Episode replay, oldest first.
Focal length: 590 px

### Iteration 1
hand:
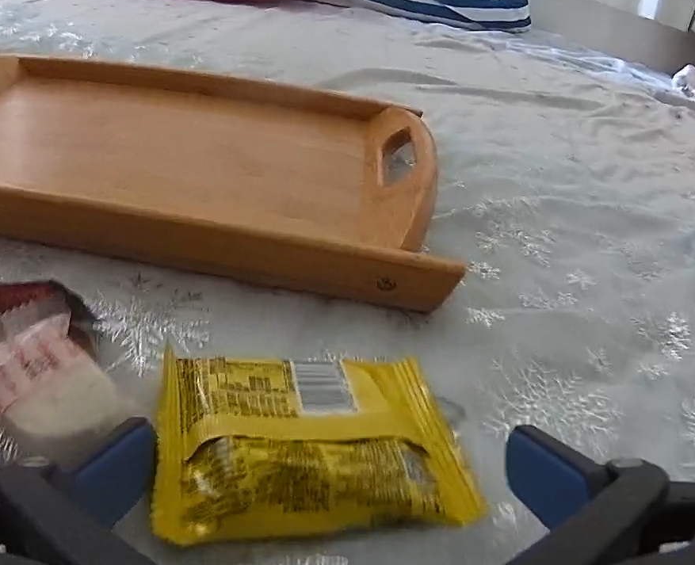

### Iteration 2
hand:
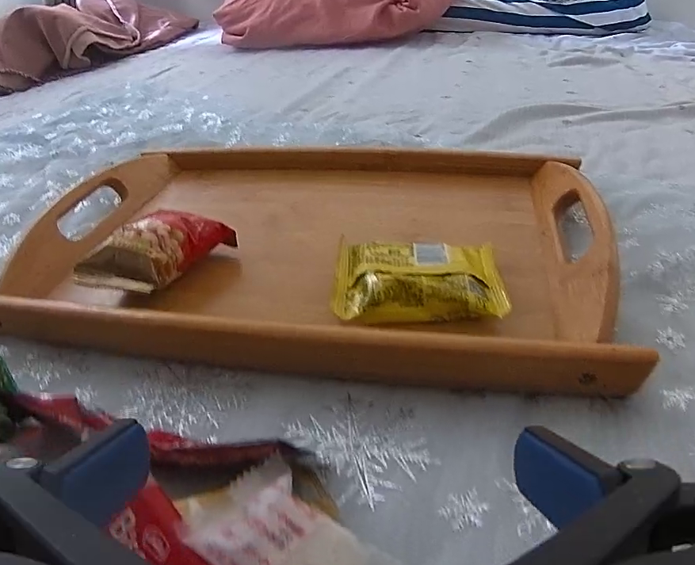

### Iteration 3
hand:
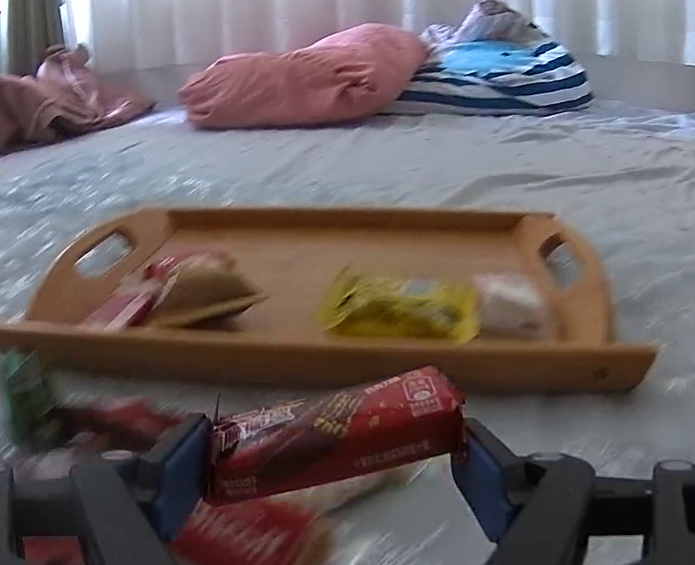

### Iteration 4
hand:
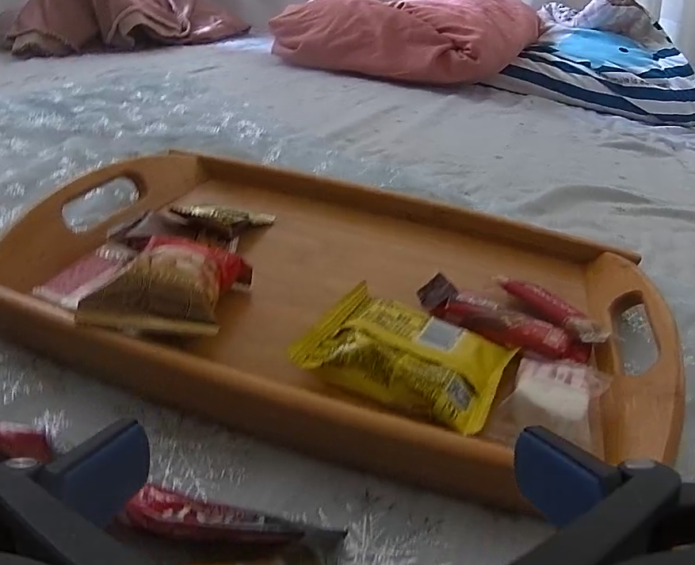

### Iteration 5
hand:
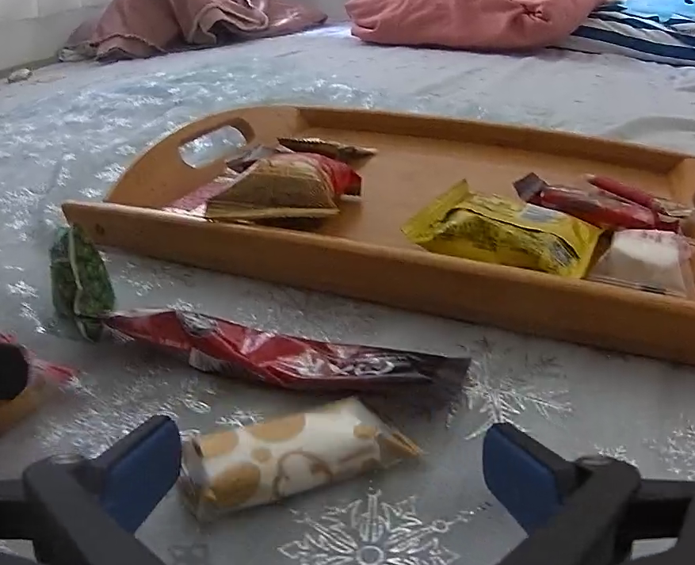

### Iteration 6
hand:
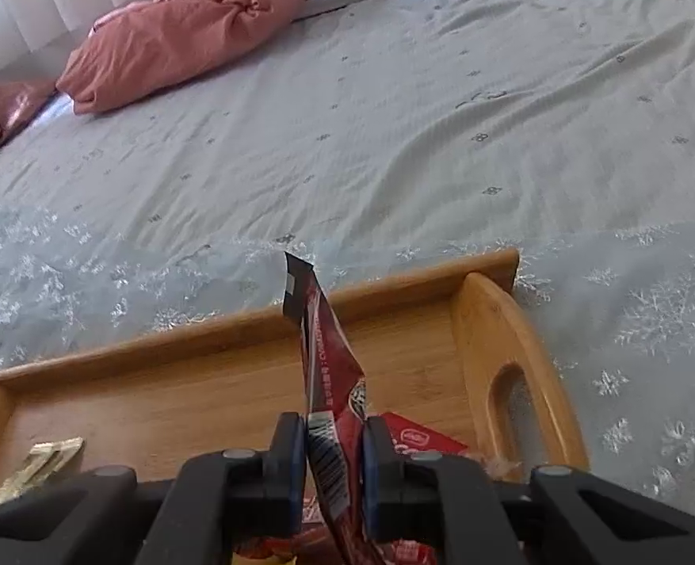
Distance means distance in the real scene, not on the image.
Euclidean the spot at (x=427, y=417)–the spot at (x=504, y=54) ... 48.5 cm
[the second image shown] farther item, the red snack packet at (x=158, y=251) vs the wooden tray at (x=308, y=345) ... the red snack packet
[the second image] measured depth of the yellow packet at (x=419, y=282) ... 28.7 cm
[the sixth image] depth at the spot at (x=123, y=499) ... 8.0 cm
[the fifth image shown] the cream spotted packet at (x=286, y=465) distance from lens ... 15.6 cm
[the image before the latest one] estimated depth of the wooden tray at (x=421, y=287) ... 24.3 cm
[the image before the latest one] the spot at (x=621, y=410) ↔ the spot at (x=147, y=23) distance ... 138.6 cm
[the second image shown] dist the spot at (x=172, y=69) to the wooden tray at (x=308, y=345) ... 98.5 cm
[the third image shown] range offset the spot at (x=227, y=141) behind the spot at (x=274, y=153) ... 14.7 cm
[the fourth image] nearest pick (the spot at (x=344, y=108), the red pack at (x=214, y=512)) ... the red pack at (x=214, y=512)
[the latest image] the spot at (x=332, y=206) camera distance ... 44.3 cm
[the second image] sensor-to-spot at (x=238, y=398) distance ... 26.3 cm
